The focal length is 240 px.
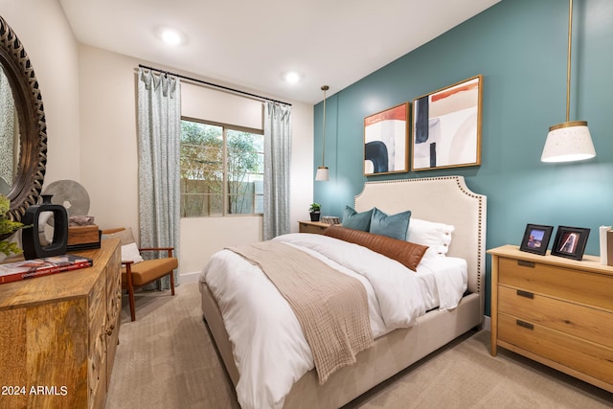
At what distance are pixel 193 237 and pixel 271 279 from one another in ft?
8.06

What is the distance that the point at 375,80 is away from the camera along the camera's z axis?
334cm

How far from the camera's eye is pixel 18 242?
154 centimetres

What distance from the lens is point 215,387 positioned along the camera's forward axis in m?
1.57

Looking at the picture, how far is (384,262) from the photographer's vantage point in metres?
1.76

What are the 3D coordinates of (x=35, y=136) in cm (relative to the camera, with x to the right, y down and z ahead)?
(-184, -46, 165)

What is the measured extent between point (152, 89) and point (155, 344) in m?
2.94

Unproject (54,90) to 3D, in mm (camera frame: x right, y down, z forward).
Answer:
(-2212, -999, 2119)

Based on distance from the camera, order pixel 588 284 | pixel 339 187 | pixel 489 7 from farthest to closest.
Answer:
pixel 339 187 > pixel 489 7 > pixel 588 284

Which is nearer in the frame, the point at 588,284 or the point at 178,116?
the point at 588,284

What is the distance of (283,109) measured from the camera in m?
4.11

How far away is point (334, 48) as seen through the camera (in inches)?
112

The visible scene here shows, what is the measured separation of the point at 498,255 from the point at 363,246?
101 cm

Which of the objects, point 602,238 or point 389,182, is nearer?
point 602,238

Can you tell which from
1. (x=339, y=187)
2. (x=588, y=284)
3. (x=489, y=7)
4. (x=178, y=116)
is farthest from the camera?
(x=339, y=187)

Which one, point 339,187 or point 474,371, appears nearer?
point 474,371

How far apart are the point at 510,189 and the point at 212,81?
387 cm

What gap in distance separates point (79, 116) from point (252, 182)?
2229 mm

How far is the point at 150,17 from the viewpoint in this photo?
238 cm

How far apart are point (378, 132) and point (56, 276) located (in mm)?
3269

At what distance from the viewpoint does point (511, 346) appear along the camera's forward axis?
1.78 meters

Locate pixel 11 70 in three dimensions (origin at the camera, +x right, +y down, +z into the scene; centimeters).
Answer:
(-172, -78, 141)

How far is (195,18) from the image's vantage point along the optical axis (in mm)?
2381
